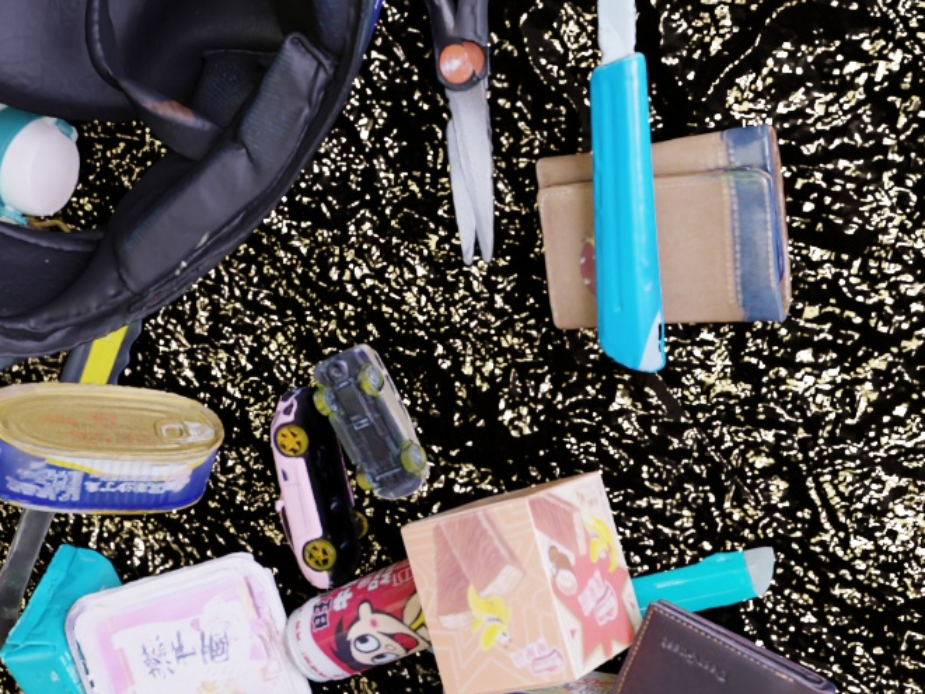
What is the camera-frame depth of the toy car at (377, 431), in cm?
73.4
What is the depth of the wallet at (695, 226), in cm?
61.4
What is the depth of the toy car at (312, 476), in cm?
76.2
